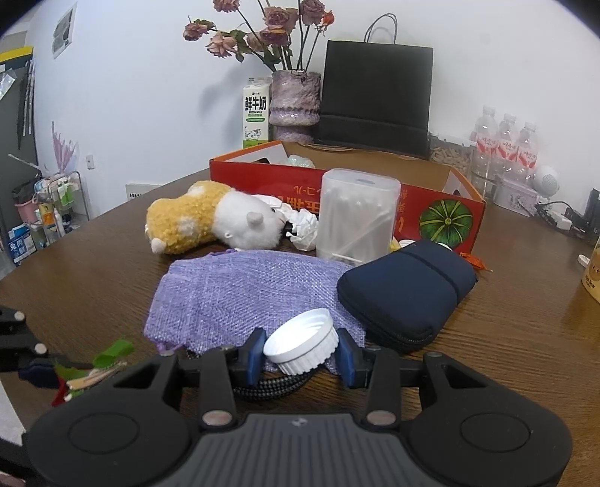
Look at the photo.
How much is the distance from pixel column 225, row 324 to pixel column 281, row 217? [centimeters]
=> Roughly 14.0 centimetres
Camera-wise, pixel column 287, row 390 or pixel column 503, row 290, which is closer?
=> Pixel column 287, row 390
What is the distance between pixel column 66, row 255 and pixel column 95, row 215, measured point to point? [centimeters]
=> Roughly 150.8 centimetres
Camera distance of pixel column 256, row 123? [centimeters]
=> Roughly 67.0 centimetres
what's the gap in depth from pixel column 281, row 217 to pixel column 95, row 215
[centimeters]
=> Roughly 109.8 centimetres
